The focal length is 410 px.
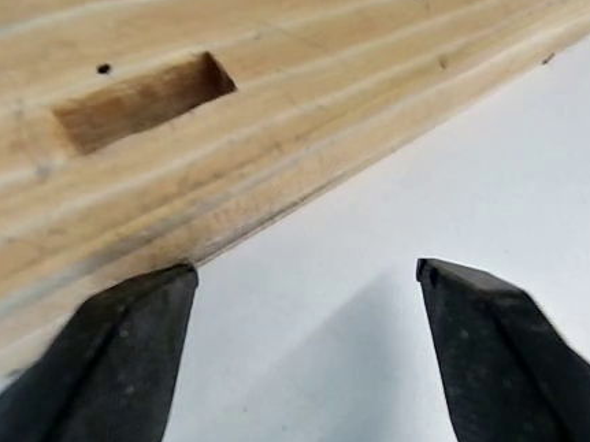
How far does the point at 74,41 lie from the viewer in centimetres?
9.4

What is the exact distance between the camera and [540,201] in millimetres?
132

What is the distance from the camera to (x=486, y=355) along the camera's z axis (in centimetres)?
6.7

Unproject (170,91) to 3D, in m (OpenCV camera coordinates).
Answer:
(-0.030, -0.031, 0.102)

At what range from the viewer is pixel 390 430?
0.324 feet

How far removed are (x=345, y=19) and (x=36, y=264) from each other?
0.307ft

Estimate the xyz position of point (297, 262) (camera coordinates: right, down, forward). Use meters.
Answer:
(0.001, 0.012, 0.116)

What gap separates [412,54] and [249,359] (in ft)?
0.30

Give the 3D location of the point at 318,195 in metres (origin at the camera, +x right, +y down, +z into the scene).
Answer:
(0.007, -0.008, 0.124)

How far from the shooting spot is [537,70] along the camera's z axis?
0.16 meters

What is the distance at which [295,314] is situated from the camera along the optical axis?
0.11m

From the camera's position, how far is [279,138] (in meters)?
0.09

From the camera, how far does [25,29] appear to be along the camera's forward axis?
0.306ft

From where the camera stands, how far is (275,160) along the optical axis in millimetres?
92

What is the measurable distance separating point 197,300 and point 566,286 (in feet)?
0.35

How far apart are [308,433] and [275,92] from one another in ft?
0.27

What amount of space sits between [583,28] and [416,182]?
106mm

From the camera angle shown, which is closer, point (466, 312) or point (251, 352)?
point (466, 312)

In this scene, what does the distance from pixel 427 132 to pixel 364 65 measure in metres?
0.04

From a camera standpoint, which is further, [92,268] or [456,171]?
[456,171]
